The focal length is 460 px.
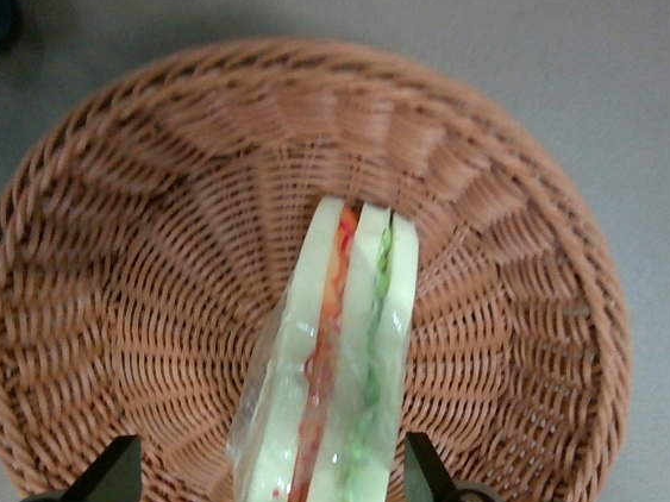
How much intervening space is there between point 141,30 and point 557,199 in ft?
0.672

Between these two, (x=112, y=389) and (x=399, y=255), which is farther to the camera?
(x=112, y=389)

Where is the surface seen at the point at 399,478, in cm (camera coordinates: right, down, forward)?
(3.5, 12.5, 25.1)

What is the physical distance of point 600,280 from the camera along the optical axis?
183 millimetres

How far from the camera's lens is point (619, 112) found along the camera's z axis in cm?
21.7

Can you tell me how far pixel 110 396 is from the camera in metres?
0.253

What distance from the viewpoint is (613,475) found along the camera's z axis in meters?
0.258

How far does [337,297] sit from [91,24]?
0.593ft

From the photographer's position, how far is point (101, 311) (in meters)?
0.244

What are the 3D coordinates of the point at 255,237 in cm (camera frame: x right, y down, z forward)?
(-3.9, -0.7, 22.9)

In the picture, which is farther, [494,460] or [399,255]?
[494,460]

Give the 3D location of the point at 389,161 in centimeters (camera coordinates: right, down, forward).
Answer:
(2.5, -4.2, 21.5)

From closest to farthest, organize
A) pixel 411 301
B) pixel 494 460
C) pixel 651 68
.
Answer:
pixel 411 301, pixel 651 68, pixel 494 460

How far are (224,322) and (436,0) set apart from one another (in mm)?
186

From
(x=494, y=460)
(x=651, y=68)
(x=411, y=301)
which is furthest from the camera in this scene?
(x=494, y=460)

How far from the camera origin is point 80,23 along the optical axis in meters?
0.225

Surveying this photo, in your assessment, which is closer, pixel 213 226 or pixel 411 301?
pixel 411 301

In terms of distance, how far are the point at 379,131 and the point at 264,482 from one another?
0.461 ft

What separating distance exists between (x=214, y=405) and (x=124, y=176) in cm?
12.8

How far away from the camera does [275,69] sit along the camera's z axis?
17.3 centimetres

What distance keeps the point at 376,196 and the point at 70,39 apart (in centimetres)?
16.8

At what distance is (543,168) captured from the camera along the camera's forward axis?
0.174 m

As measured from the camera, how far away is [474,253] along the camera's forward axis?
0.736 ft
